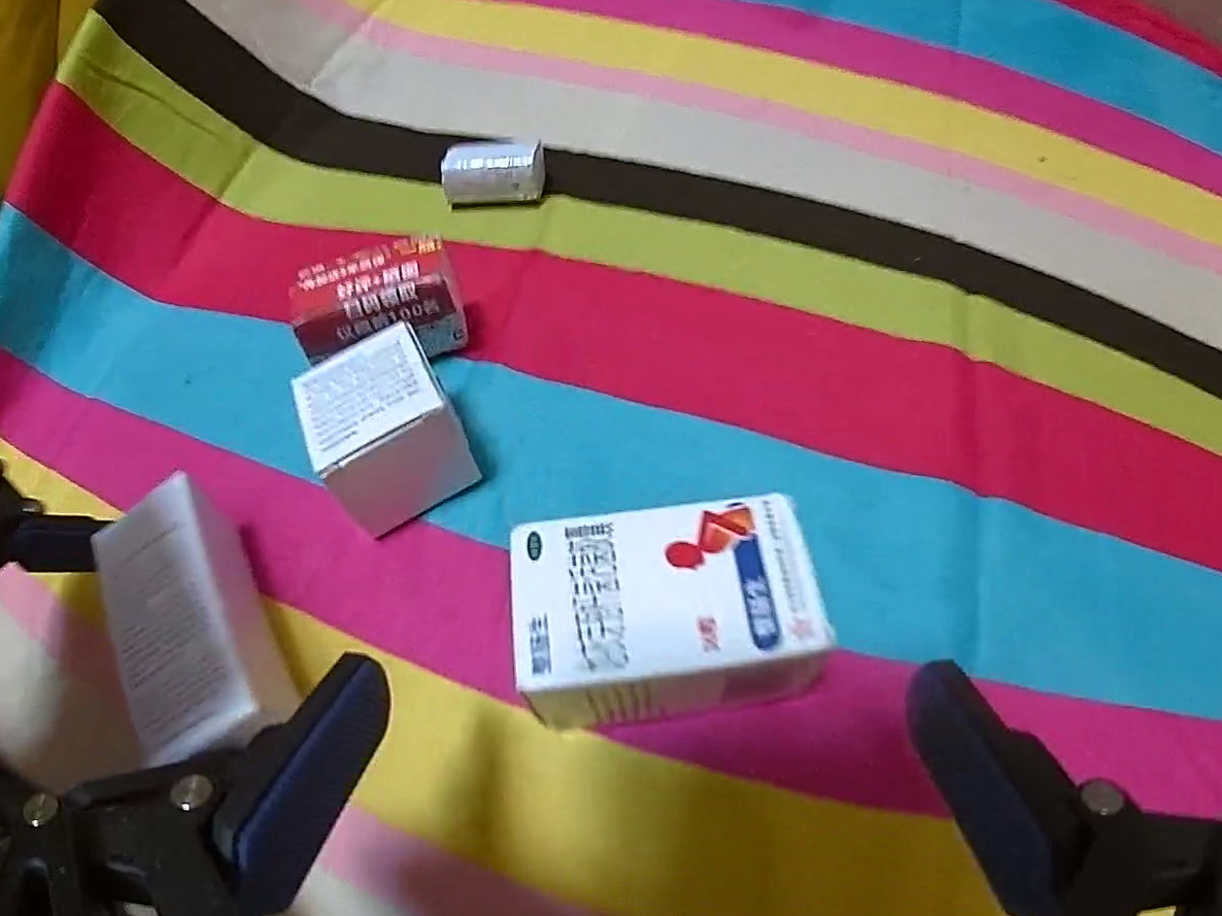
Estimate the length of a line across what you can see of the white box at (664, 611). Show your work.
Actual size ≈ 6.6 cm
Edge pixels: (513, 630), (819, 593)
Size in pixels = √((819 - 513)² + (630 - 593)²) = 308 px
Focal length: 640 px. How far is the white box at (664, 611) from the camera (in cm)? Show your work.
Distance from the camera = focal length × actual size / size in pixels = 640 × 6.6 / 308 = 13.7 cm
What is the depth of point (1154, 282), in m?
0.260
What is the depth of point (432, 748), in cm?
15.1
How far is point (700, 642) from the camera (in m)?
0.127
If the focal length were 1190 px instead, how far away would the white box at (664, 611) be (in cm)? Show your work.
Distance from the camera = focal length × actual size / size in pixels = 1190 × 6.6 / 308 = 25.5 cm
